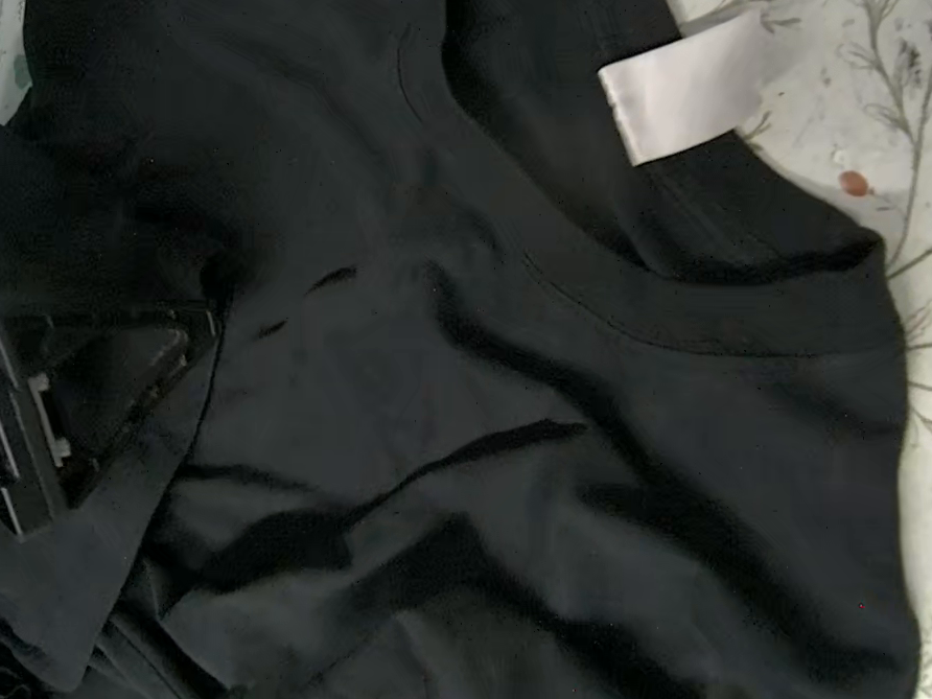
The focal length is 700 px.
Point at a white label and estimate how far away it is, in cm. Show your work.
Pixel: (688, 83)
Edges: (616, 121), (785, 49)
Size in the image = sqrt((785 - 616)**2 + (121 - 49)**2) = 184 px
Physical size ~ 5.2 cm
Distance = focal length * physical size / size in the image = 700 * 5.2 / 184 = 19.8 cm
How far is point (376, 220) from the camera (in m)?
0.27
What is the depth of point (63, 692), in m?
0.35
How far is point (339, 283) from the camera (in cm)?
27.8
